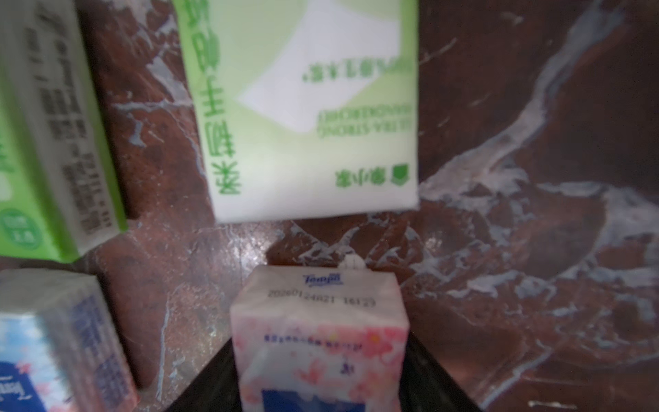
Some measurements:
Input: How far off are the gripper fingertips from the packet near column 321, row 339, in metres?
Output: 0.033 m
